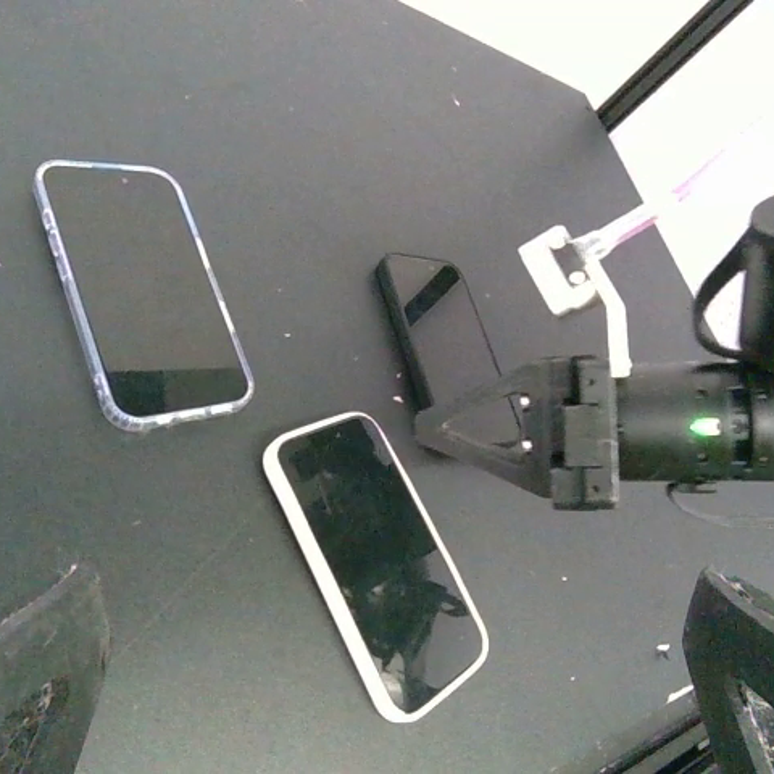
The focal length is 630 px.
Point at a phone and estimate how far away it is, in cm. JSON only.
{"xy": [400, 605], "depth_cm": 31.8}
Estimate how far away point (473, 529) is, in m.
0.383
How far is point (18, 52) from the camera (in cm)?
35.5
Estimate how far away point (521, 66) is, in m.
0.774
